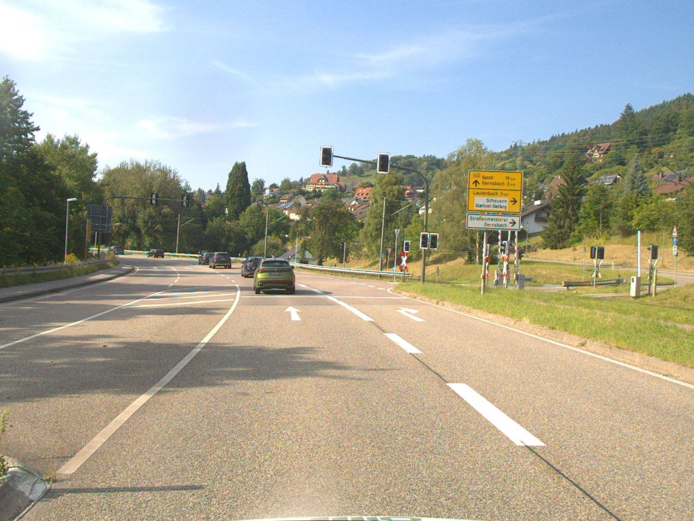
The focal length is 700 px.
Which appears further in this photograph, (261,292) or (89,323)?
(261,292)

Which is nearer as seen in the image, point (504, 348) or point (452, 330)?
point (504, 348)

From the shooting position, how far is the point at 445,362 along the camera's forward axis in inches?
413

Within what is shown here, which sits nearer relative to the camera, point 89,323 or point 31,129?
point 89,323

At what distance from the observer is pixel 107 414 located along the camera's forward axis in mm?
6579

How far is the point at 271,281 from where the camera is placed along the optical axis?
2879 cm

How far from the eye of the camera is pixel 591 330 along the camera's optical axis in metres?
13.6

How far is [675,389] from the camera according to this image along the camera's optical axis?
8.68 meters

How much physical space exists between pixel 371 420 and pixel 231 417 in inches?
53.0

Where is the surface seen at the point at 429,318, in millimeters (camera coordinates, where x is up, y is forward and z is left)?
(-1429, 18367, -2143)

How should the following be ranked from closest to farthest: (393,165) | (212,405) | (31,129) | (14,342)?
(212,405), (14,342), (393,165), (31,129)

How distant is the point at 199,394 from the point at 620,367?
6207 mm

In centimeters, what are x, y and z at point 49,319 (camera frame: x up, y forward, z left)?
(-136, 1687, 724)

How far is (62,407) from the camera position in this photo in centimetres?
697

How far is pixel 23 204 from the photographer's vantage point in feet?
179

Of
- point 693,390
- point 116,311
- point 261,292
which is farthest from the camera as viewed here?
point 261,292

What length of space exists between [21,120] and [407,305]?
4479cm

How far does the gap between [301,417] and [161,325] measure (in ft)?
31.8

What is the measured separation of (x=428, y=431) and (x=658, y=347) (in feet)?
21.3

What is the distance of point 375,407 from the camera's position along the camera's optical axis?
7.23 m

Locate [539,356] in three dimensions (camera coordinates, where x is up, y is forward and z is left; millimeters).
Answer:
(-1473, 11367, -3104)

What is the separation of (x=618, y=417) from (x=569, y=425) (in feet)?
2.53

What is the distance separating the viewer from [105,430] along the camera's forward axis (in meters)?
5.97
